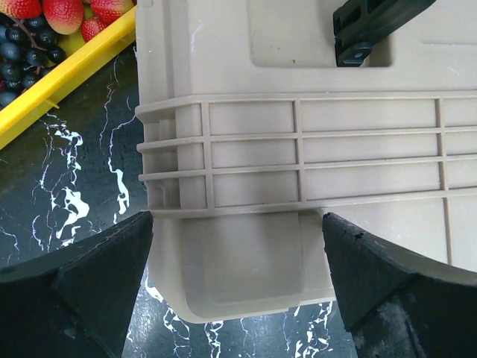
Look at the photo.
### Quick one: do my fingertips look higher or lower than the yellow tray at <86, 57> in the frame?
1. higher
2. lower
2

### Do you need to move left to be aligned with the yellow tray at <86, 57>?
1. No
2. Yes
2

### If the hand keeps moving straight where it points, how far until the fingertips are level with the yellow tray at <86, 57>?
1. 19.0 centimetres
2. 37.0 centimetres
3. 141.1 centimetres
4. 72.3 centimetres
1

